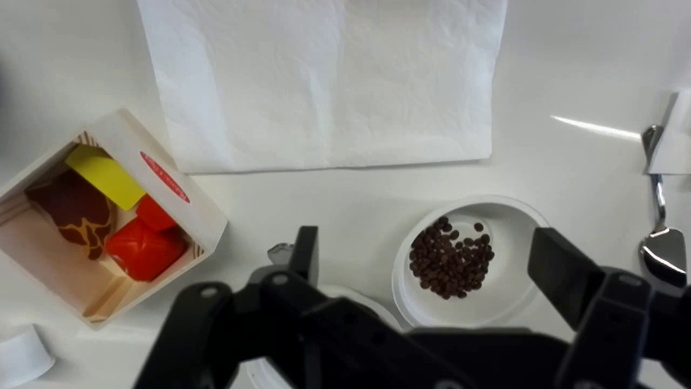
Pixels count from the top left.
### 20 centimeters — is the surface at (435, 235) closer than that to the camera? Answer in JSON.
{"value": false}

### Work out how far the surface at (228, 55) is from the camera's viewpoint. (in cm) Answer in JSON.
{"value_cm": 32.0}

### Find the depth of the surface at (274, 230). (in cm) Answer in JSON.
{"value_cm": 38.4}

### In this picture, how far from the camera is the surface at (433, 140), in cm? Answer in JSON.
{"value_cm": 35.9}

